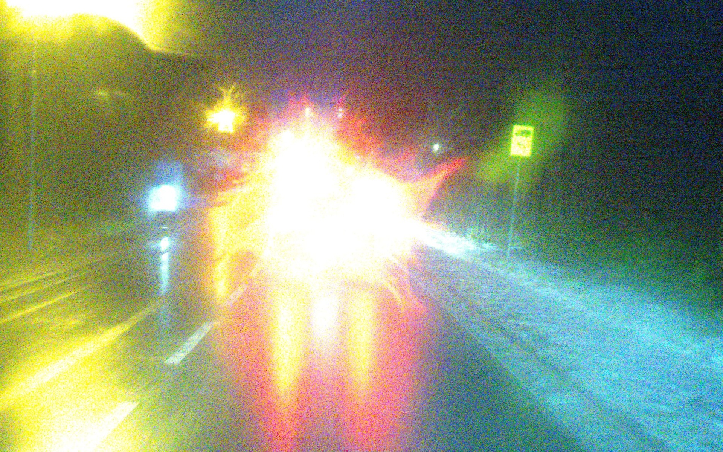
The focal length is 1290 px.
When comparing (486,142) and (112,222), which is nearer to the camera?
(486,142)

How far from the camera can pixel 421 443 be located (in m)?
8.15

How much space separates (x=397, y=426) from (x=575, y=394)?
1774mm

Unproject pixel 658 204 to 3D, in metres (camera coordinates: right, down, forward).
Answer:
(8.34, -0.47, 35.97)

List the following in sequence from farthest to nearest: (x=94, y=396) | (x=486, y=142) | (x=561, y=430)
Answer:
(x=486, y=142)
(x=94, y=396)
(x=561, y=430)

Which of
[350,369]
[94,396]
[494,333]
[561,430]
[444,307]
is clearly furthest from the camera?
[350,369]

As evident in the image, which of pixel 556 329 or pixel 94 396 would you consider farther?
pixel 556 329

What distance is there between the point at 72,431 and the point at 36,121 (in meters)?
24.4

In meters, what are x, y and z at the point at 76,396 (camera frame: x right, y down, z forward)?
(-2.19, 1.35, 10.00)

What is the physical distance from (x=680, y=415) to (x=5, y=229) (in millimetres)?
22826

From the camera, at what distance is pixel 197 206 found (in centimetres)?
5872

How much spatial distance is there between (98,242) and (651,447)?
27114 millimetres

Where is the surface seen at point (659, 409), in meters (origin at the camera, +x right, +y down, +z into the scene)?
(2.09, 1.30, 8.96)

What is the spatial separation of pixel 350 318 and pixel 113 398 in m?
13.1

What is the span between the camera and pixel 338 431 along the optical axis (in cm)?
844

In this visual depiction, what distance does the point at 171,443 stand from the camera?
826 centimetres

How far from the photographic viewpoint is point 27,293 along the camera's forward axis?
61.8ft

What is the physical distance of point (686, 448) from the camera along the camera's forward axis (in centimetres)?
763

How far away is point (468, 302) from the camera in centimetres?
1858

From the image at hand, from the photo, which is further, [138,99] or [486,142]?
[138,99]

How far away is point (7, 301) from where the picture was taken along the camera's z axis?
17687 mm

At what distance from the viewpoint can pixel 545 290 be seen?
1982 centimetres

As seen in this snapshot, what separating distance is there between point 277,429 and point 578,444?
77.1 inches
